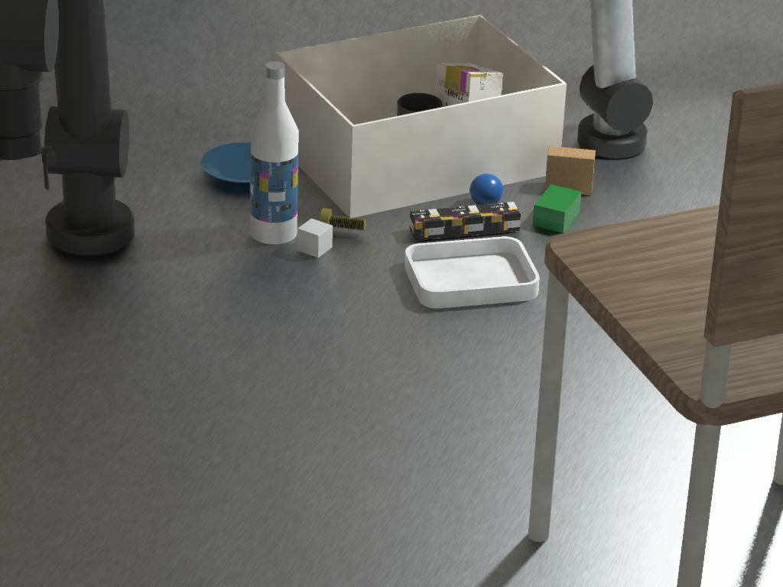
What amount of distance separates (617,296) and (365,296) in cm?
92.3

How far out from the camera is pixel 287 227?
3.861 metres

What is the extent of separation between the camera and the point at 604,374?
357.2 cm

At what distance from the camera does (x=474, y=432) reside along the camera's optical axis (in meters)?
3.429

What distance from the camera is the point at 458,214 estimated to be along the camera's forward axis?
12.804ft

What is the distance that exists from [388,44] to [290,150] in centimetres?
46.8

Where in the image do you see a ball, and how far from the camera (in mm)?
(486, 189), 3960 mm

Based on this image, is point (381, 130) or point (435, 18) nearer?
point (381, 130)

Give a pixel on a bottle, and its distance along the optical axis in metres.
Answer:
[274, 165], 3.794 metres

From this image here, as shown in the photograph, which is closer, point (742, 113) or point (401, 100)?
point (742, 113)

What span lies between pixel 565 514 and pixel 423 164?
0.888m

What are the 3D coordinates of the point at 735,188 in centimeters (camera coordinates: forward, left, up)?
(252.0, -36.2, 11.1)

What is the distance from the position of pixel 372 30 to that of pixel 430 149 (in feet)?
2.247

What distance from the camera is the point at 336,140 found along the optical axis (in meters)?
3.934

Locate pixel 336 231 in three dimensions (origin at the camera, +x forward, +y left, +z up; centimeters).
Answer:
(391.0, 9.0, 10.0)

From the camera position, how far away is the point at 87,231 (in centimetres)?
381.2

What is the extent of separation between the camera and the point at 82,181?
3.778m

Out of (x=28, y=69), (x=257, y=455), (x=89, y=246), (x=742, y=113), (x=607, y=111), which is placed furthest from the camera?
(x=607, y=111)

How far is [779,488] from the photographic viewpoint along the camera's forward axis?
3.335 m
